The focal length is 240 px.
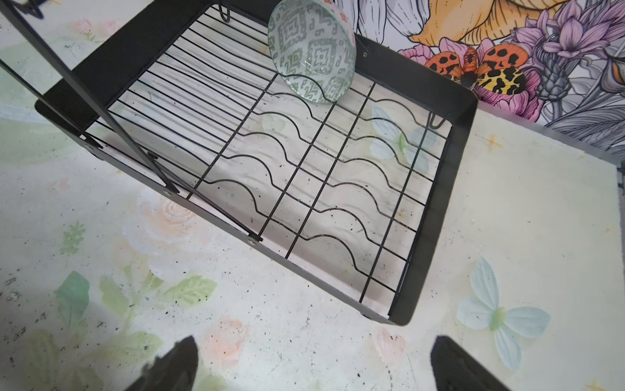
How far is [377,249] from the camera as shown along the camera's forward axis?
0.895ft

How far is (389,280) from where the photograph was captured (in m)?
0.26

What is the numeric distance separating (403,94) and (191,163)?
0.30 m

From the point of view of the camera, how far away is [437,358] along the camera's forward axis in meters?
0.08

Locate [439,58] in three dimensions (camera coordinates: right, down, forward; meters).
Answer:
(0.205, -0.204, 0.402)

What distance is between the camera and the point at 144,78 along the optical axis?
1.086 feet

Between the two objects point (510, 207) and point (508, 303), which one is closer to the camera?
point (508, 303)

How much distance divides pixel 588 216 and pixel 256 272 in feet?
1.53

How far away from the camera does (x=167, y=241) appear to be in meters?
0.28

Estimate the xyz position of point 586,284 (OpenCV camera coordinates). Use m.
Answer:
(0.355, 0.108, 0.303)

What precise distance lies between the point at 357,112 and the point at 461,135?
0.436ft

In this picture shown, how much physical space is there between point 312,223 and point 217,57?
262mm

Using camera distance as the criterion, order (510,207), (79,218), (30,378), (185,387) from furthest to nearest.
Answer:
(510,207), (79,218), (30,378), (185,387)

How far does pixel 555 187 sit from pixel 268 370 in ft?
1.50

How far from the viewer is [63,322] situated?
9.44 inches

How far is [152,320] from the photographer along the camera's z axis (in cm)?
24.7

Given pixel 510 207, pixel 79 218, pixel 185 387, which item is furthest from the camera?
pixel 510 207

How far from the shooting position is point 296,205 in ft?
0.93

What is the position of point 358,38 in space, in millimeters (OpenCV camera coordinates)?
(60, -189, 329)

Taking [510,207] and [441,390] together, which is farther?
[510,207]

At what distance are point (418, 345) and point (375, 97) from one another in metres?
0.30

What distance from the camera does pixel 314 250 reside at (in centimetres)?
26.8

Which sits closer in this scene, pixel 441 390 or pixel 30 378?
pixel 441 390
